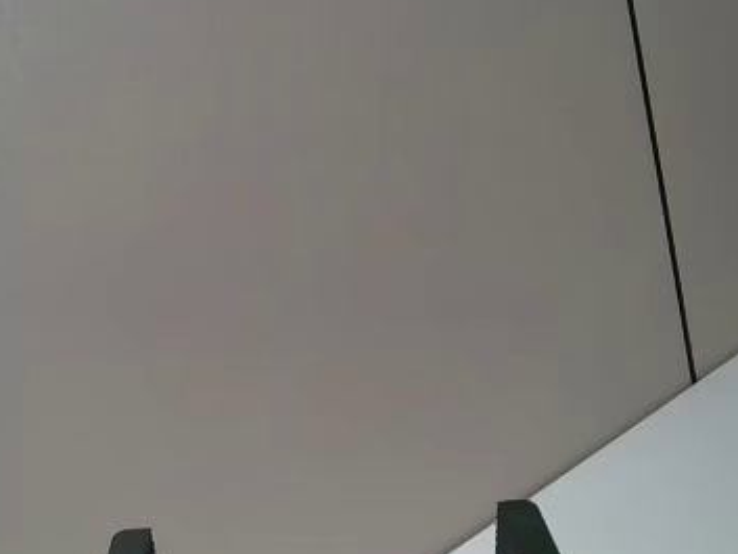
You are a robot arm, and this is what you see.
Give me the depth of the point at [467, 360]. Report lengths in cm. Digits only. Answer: 45.6
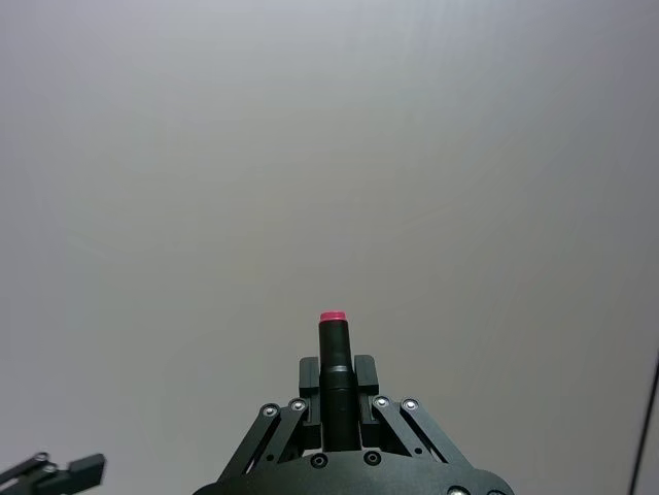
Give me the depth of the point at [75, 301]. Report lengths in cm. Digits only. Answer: 42.5
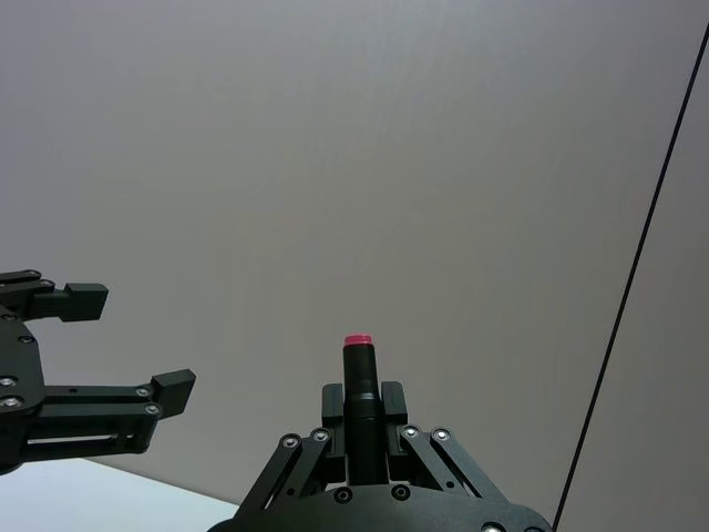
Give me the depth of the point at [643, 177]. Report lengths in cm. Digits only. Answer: 38.1
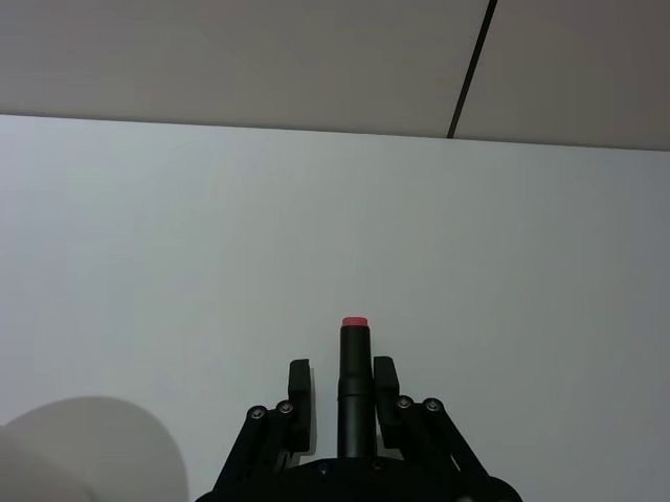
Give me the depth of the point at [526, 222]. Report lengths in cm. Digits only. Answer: 30.4
